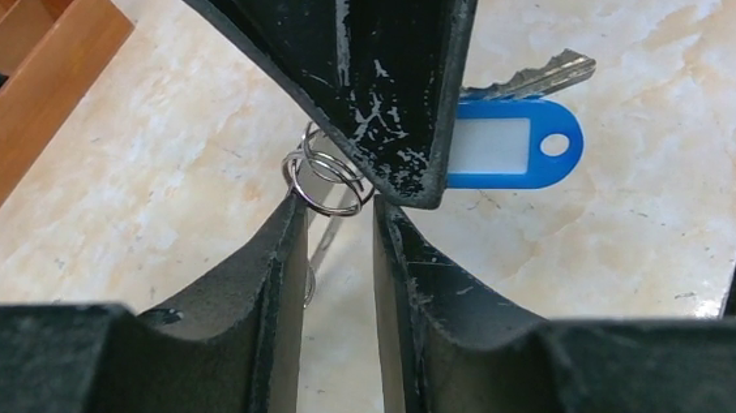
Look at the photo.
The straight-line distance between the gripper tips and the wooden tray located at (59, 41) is 33.5 cm.
